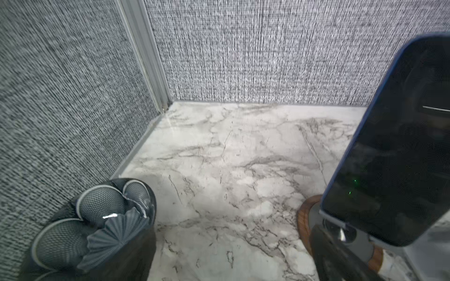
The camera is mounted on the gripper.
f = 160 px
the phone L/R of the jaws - Right.
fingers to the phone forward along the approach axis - 3.3 cm.
